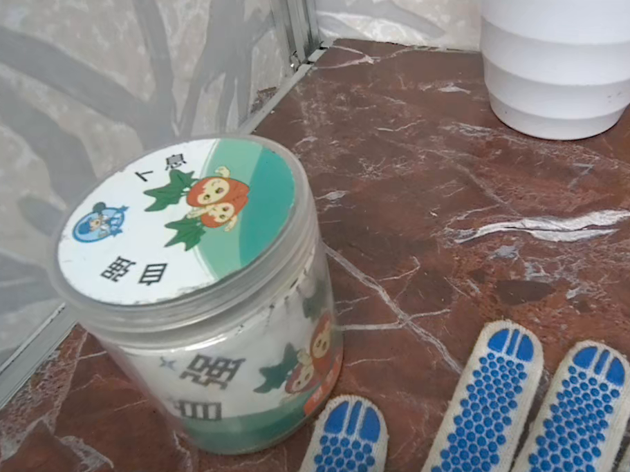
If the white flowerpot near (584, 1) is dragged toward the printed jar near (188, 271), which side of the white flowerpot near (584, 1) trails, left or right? Right.
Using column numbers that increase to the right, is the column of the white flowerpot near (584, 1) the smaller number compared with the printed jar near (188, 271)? No.
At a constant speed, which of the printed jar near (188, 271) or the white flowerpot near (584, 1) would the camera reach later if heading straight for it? The white flowerpot.
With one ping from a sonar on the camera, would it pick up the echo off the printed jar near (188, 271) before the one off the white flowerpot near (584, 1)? Yes.
